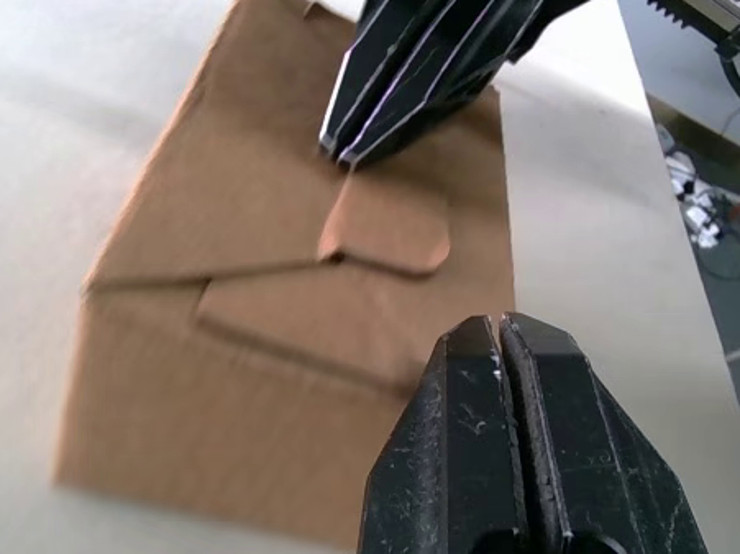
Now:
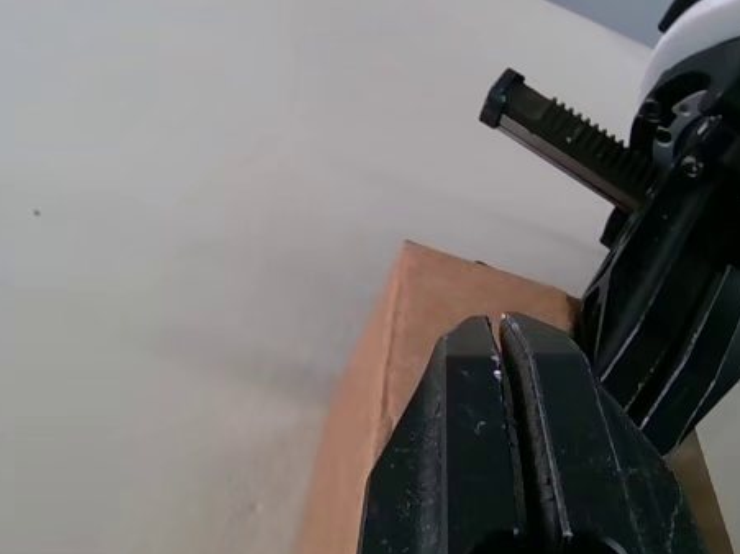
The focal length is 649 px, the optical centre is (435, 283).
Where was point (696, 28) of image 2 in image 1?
out of view
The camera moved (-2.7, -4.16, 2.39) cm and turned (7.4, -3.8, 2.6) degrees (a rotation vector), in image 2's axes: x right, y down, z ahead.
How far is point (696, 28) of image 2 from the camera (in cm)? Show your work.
Match in image 1: out of view, so can't triangulate
Depth: about 14.1 cm
